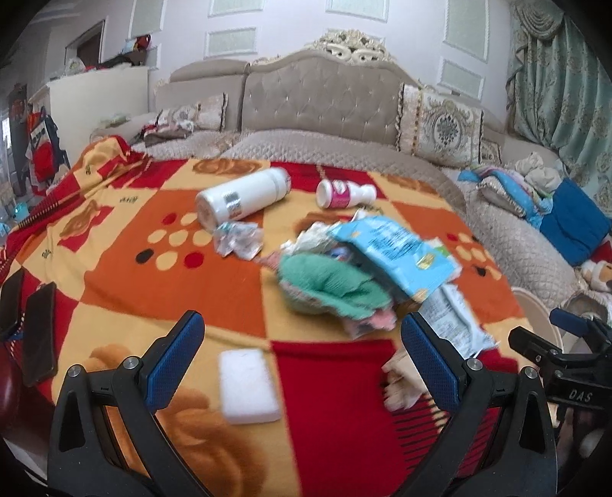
Of pixel (438, 253) and pixel (162, 217), the camera is farther from pixel (162, 217).
For pixel (431, 166) versus pixel (414, 381), closer to the camera is pixel (414, 381).
Given pixel (354, 197) and pixel (222, 104), the farther one from the lens is pixel (222, 104).
By my estimate, pixel (293, 204) is 426 mm from the camera.
The estimated distance from pixel (293, 204) to pixel (431, 166) is 1208 mm.
A straight line from pixel (438, 253) to pixel (162, 217) would be 420 mm long.
